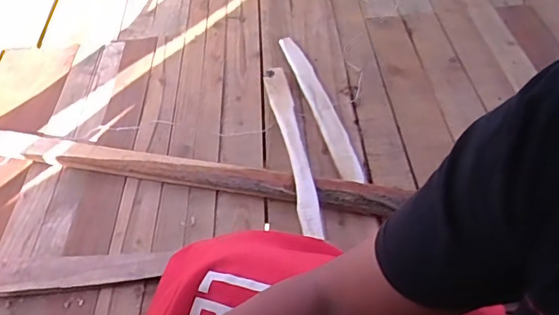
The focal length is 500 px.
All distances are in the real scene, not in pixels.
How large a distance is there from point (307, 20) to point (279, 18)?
74mm

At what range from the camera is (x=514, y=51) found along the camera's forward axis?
114.3cm

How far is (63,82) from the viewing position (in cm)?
118.5

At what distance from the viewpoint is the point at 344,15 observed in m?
1.284

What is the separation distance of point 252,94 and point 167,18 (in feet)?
1.203

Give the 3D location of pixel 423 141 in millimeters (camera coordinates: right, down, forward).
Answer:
(280, -31, 973)

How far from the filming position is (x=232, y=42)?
1191 mm

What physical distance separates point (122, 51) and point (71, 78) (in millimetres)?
136

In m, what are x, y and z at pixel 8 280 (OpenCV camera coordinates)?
(-0.422, 0.191, 0.776)

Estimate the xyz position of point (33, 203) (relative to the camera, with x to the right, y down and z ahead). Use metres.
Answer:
(-0.453, 0.085, 0.919)

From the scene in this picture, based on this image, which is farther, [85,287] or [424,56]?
[424,56]

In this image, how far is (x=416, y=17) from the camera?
1.243 meters

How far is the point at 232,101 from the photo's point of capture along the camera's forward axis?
3.549 feet

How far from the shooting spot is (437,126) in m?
0.987

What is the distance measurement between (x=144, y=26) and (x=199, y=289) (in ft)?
2.880

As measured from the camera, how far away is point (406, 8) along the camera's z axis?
4.126 feet

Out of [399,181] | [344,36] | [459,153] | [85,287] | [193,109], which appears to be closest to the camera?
[459,153]

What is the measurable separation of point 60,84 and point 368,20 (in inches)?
30.48

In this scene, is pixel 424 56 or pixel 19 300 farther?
pixel 424 56

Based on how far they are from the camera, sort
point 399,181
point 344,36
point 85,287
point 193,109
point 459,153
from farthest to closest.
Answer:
point 344,36
point 193,109
point 399,181
point 85,287
point 459,153

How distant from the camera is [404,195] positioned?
0.830m

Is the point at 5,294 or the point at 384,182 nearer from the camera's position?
the point at 5,294

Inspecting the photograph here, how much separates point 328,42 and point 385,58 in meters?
0.152
